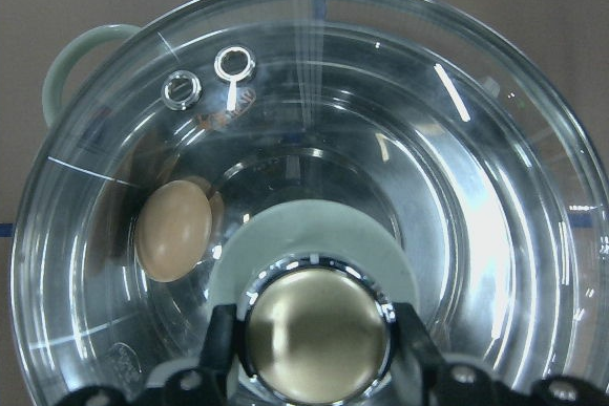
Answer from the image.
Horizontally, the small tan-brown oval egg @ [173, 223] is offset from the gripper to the left.
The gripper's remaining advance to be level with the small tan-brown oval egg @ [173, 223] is 10.9cm.
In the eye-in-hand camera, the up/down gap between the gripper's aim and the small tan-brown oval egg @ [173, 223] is 1.1cm up.
